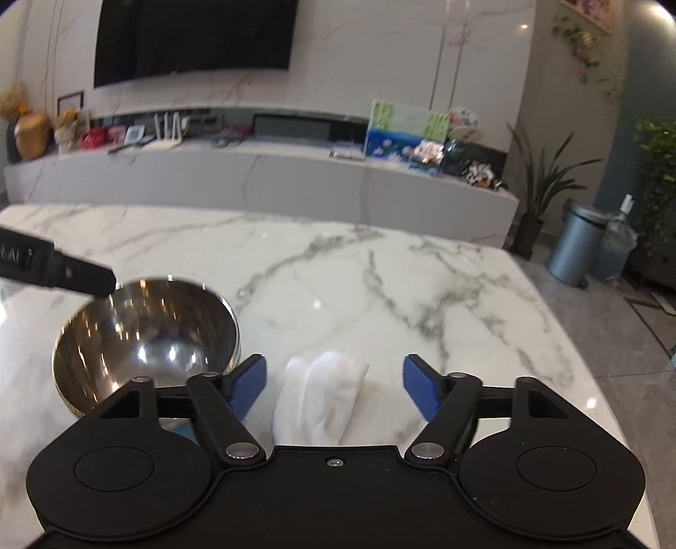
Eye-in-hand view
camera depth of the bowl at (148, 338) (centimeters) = 20.4
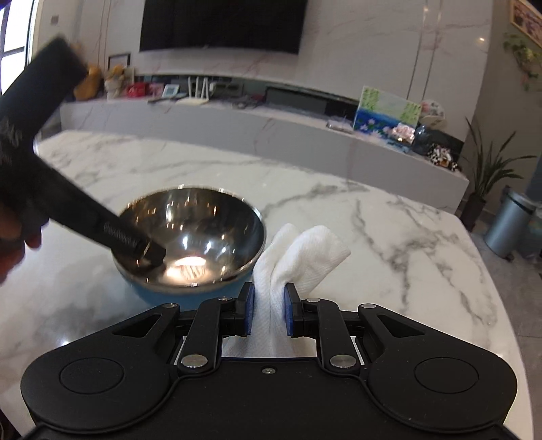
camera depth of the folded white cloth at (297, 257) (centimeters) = 14.8
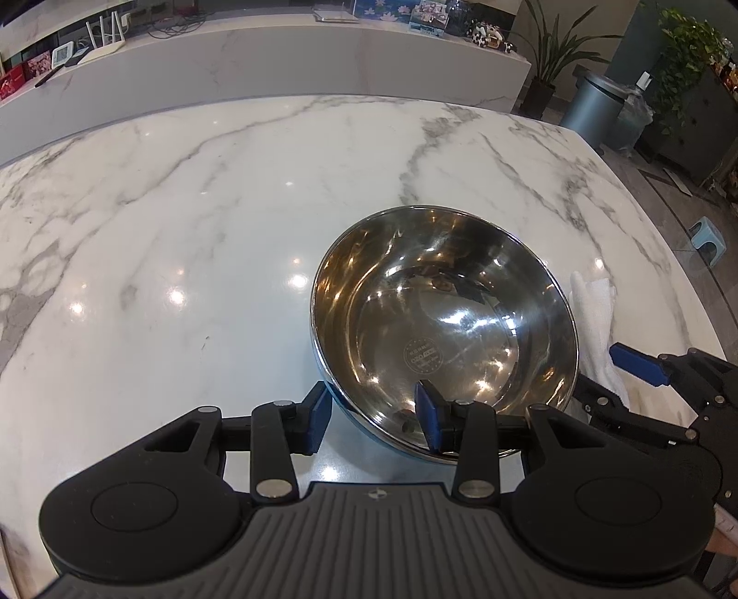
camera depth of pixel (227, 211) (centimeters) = 24.2
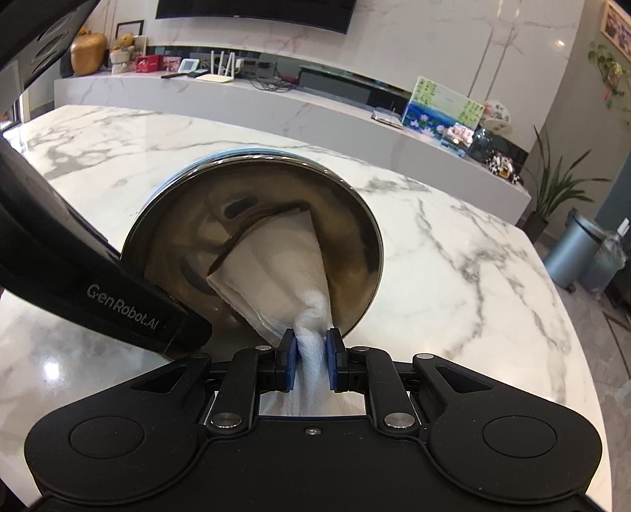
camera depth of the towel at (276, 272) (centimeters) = 13.5
